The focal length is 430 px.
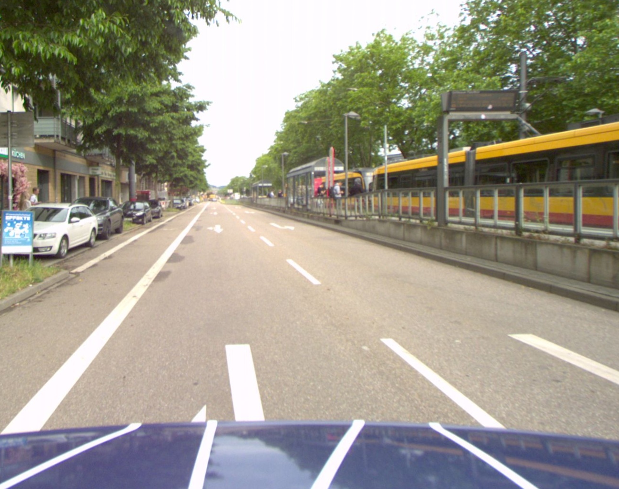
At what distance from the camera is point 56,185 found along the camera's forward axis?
70.7ft

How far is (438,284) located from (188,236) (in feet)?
38.4

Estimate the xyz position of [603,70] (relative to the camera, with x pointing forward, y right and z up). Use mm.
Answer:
(30373, 17245, 10781)

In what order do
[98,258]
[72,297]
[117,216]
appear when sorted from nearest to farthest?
[72,297], [98,258], [117,216]

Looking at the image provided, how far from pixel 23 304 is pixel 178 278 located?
127 inches

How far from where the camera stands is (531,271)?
828cm

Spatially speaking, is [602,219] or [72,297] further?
[602,219]

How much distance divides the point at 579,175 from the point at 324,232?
9479 millimetres

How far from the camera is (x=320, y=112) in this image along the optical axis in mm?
57063

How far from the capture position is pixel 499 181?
2266 centimetres

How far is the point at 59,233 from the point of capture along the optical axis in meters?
10.4

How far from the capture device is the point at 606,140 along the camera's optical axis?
1437 centimetres

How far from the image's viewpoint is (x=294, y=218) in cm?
2678

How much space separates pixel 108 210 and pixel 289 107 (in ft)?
158

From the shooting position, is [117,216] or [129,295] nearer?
[129,295]

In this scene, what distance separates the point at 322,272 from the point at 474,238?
3.13 m

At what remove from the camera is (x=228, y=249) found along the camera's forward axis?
13.5 m

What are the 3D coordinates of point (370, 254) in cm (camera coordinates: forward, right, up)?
(1228, 143, -22)

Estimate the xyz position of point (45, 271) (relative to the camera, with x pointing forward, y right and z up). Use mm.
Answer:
(9134, -6208, -682)

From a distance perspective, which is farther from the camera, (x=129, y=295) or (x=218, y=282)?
(x=218, y=282)

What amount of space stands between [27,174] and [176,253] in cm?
1124

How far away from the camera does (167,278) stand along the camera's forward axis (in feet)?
29.4

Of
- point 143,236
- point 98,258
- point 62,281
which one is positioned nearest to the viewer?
point 62,281
